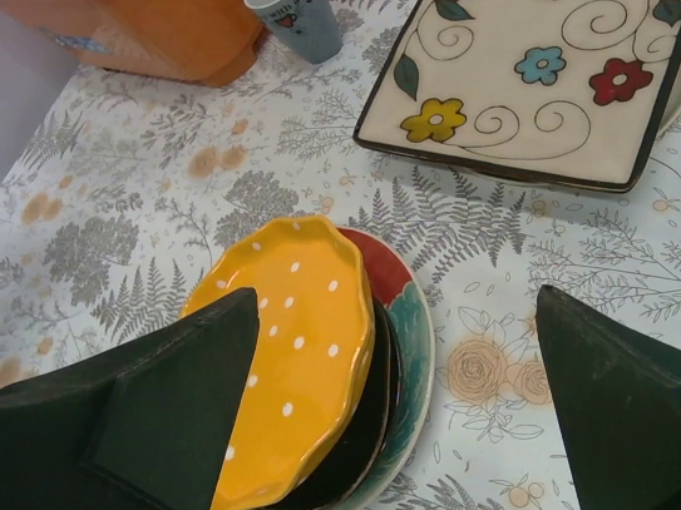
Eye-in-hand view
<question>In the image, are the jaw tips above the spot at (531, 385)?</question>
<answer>Yes.</answer>
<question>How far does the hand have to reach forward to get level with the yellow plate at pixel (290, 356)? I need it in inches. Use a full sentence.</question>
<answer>The remaining forward travel before the fingers are even with the yellow plate at pixel (290, 356) is 2.3 inches.</answer>
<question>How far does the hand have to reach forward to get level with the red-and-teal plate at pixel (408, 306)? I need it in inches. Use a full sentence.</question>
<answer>The remaining forward travel before the fingers are even with the red-and-teal plate at pixel (408, 306) is 3.9 inches.</answer>
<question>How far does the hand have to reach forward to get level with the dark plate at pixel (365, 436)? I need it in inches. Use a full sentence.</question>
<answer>The remaining forward travel before the fingers are even with the dark plate at pixel (365, 436) is 0.3 inches.</answer>
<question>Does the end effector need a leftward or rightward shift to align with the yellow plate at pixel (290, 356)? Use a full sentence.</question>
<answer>The side of the gripper that the yellow plate at pixel (290, 356) is on is the left.</answer>
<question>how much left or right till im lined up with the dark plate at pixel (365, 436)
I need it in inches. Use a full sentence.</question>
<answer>The lateral move that lines the hand up with the dark plate at pixel (365, 436) is 0.7 inches left.</answer>
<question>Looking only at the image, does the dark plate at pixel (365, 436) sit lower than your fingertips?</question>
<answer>Yes.</answer>
